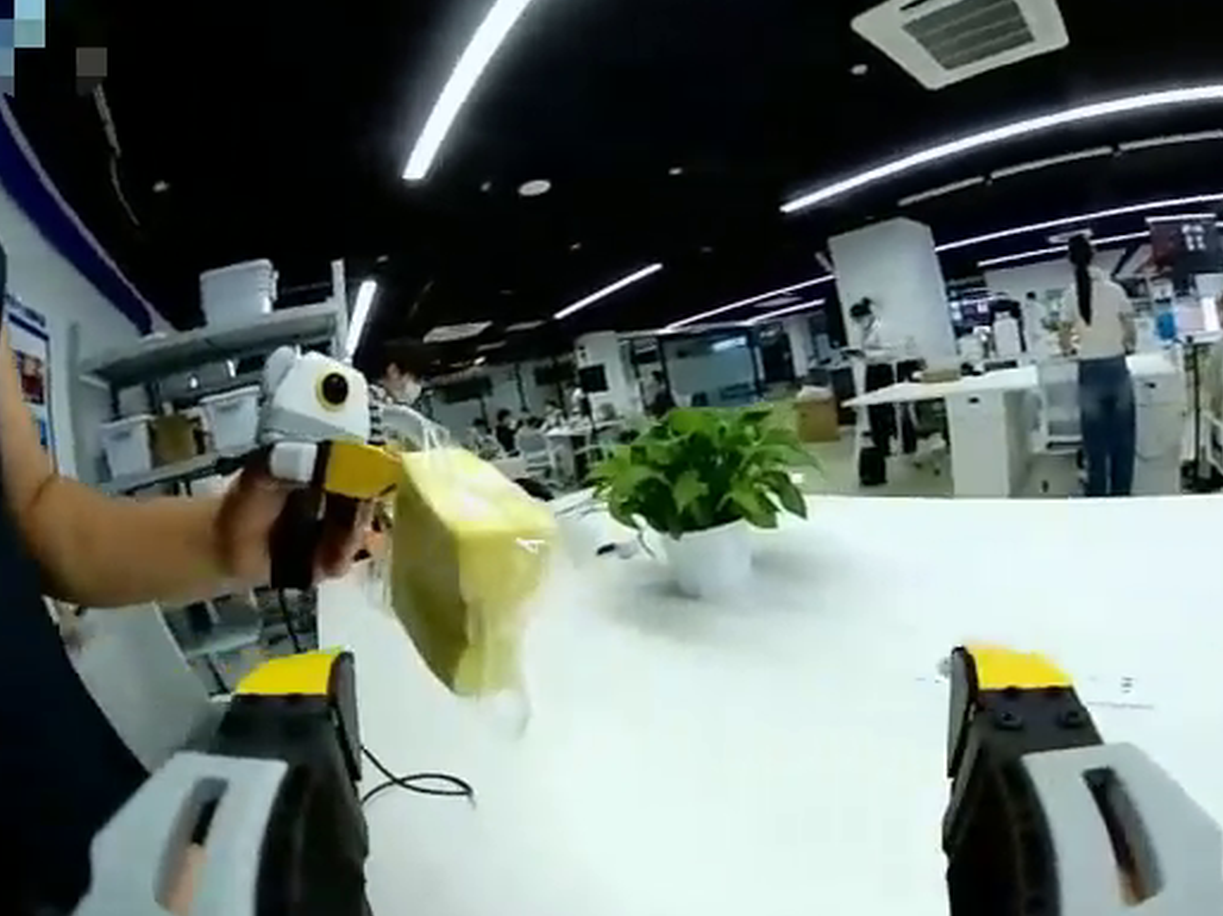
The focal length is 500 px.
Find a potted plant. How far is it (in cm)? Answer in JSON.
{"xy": [705, 474], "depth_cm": 75.6}
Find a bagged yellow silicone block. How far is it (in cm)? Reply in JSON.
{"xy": [472, 541], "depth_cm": 15.6}
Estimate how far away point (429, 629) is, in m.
0.174
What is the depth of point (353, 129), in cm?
199.8
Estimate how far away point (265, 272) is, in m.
1.783
